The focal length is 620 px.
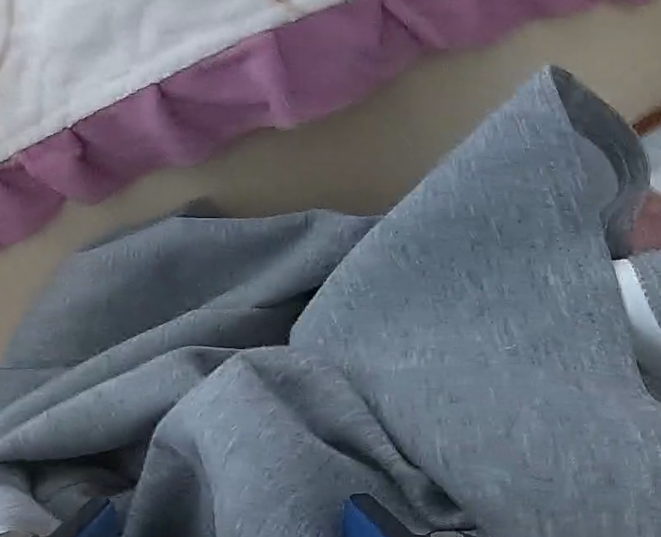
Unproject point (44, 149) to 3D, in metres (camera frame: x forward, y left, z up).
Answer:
(0.295, 0.146, 0.067)

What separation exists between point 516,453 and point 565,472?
0.052 ft

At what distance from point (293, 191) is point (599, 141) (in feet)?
0.612

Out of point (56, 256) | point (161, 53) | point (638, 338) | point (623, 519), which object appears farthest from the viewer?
point (56, 256)

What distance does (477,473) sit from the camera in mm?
166

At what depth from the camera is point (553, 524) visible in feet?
0.490

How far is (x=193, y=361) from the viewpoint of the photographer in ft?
0.761

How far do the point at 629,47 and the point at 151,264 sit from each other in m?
0.326

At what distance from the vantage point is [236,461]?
0.507 feet

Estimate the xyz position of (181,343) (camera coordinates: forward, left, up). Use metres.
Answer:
(0.265, 0.066, -0.033)

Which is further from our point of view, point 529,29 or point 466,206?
point 529,29

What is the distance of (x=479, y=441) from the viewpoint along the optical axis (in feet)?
0.564

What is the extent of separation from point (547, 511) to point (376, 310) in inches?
3.76

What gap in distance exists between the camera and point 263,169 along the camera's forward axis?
0.349m

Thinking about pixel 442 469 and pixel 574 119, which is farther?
pixel 574 119

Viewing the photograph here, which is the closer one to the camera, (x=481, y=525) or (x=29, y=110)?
(x=481, y=525)

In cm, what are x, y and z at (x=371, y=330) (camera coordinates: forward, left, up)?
(21.9, -1.5, -2.2)

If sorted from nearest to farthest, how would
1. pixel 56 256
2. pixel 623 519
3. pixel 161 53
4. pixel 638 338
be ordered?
pixel 623 519
pixel 638 338
pixel 161 53
pixel 56 256

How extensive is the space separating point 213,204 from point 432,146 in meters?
0.134

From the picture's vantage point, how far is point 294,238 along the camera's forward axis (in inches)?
11.72

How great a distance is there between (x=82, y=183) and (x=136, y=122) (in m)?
0.052

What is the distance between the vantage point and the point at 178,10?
265mm

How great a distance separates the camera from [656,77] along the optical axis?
367 millimetres
